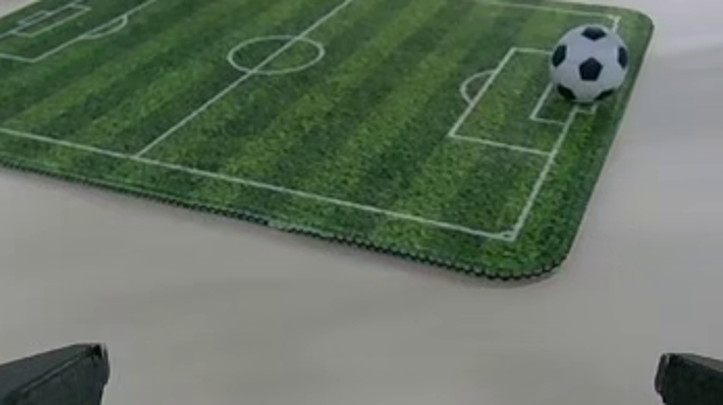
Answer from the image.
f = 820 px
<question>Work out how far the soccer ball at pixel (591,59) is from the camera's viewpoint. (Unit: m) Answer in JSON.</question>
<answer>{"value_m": 0.240}</answer>
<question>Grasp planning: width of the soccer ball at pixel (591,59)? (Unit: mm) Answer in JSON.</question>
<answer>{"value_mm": 22}</answer>
